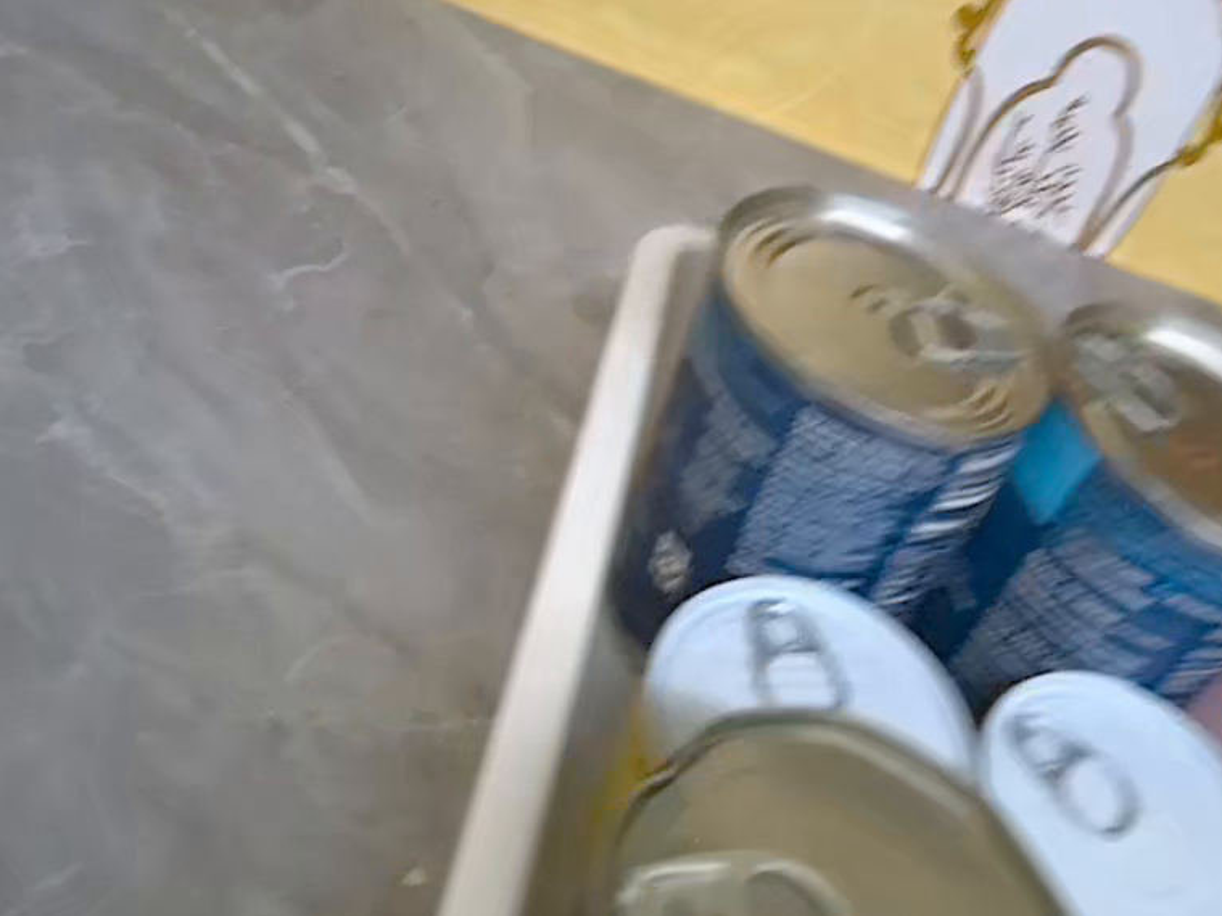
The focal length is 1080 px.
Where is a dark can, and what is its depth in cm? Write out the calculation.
Pixel: (860, 380)
Edges: (670, 392), (994, 496)
Size in pixels = √((994 - 670)² + (496 - 392)²) = 340 px
Actual size ≈ 7.9 cm
Distance from the camera = focal length × actual size / size in pixels = 1080 × 7.9 / 340 = 25.1 cm
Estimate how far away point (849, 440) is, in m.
0.23
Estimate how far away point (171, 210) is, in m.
0.37
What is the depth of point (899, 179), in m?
0.58
